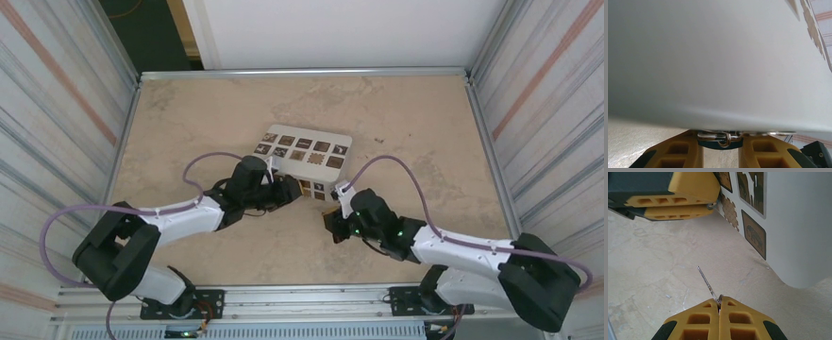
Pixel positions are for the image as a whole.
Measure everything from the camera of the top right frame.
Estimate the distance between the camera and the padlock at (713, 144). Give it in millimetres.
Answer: Approx. 71 millimeters.
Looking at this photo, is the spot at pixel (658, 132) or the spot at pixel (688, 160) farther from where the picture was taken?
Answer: The spot at pixel (658, 132).
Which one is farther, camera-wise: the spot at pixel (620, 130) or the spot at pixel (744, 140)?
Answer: The spot at pixel (620, 130).
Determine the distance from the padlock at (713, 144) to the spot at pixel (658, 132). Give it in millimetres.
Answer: Approx. 99 millimeters.
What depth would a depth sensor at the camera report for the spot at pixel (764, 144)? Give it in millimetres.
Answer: Approx. 67 millimeters.
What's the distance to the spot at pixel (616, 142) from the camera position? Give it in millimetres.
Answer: Approx. 116 millimeters.
